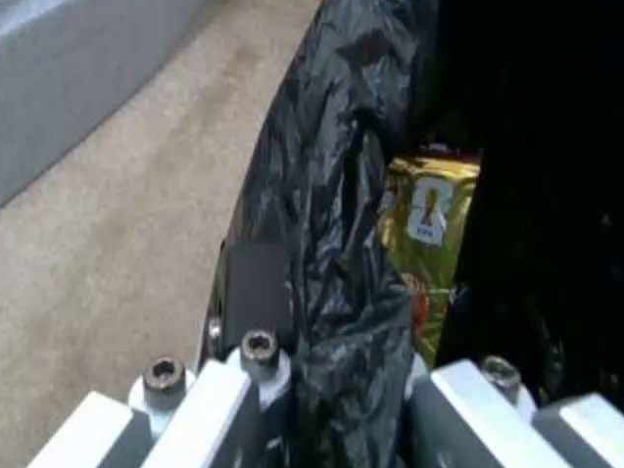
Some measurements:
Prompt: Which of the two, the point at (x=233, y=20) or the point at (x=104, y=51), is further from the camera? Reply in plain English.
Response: From the camera's viewpoint, the farther of the point at (x=233, y=20) and the point at (x=104, y=51) is the point at (x=233, y=20).

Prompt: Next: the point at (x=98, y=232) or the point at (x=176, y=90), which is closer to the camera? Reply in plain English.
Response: Between the point at (x=98, y=232) and the point at (x=176, y=90), the one closer to the camera is the point at (x=98, y=232).

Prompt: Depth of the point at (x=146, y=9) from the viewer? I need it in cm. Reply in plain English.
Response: From the lens, the point at (x=146, y=9) is about 66 centimetres away.

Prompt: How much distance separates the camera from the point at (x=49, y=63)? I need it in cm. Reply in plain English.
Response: The point at (x=49, y=63) appears at a camera distance of 54 centimetres.

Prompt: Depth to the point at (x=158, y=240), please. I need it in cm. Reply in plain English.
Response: The scene depth at the point at (x=158, y=240) is 58 centimetres.

